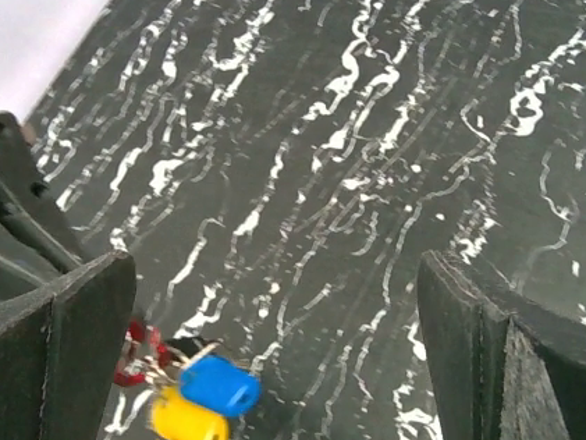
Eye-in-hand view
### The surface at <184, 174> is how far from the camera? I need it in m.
Around 0.548 m.

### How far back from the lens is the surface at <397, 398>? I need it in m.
Around 0.386 m.

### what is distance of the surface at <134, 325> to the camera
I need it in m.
Around 0.200 m.

